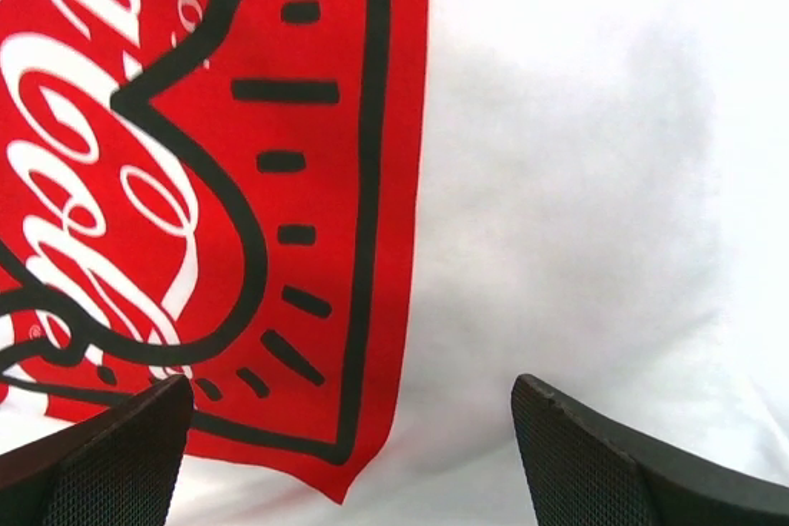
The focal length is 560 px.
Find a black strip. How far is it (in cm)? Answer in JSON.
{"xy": [284, 351], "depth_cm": 18.8}
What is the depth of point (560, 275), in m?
0.158
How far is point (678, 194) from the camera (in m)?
0.144
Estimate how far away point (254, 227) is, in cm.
17.7
